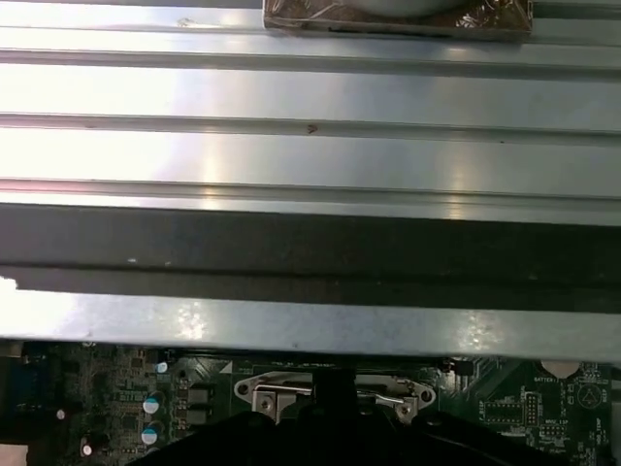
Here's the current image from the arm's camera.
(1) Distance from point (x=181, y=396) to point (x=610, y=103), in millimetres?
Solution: 303 millimetres.
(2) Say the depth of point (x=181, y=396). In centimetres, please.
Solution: 19.7 centimetres.
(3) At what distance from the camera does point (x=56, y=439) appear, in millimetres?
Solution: 188 millimetres.
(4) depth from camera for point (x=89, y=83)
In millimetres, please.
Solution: 235 millimetres.
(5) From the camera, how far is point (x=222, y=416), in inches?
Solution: 7.7 inches.
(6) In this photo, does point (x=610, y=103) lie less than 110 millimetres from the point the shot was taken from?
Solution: No.
